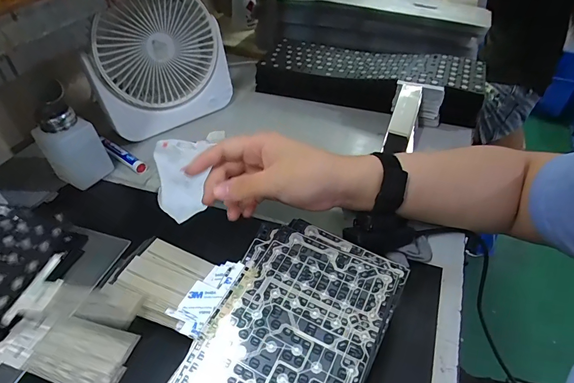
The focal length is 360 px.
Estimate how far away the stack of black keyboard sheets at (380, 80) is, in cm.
60.5
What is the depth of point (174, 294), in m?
0.319
